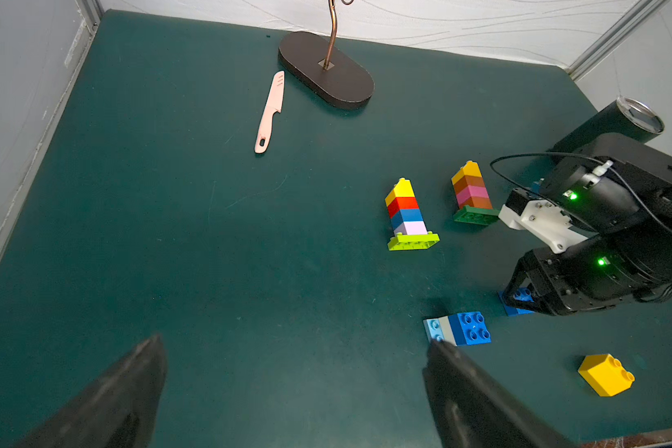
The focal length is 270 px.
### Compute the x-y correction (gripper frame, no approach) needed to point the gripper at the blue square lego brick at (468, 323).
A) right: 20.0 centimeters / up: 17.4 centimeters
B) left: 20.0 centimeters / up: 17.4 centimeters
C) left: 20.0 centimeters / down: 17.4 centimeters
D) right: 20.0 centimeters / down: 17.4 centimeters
D)

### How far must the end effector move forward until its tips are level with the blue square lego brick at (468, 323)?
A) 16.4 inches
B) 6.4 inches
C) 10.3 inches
B)

